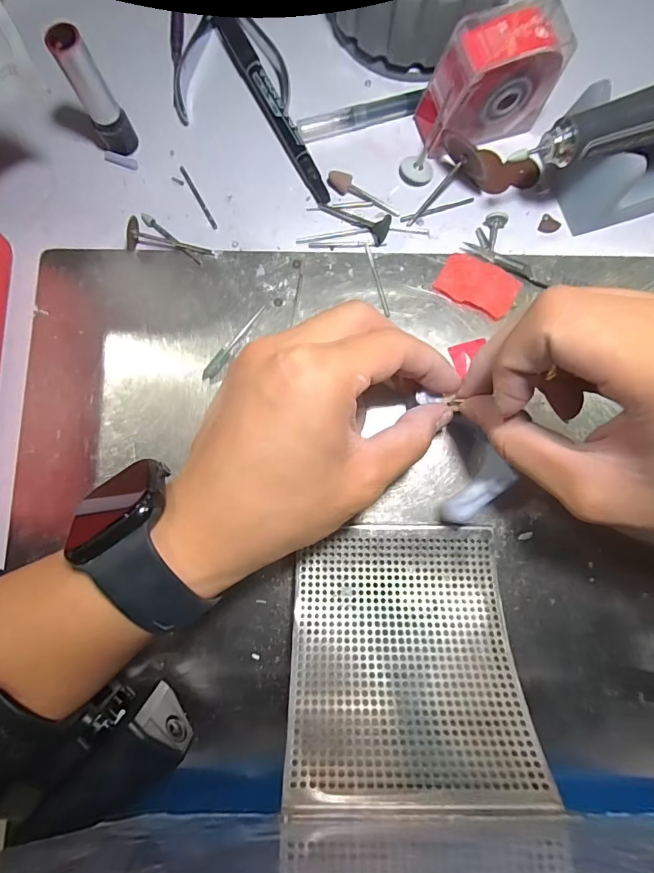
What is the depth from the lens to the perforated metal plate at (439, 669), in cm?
18.7
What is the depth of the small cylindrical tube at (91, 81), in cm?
21.9
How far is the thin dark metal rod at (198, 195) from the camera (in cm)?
24.3
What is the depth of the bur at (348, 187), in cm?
24.1
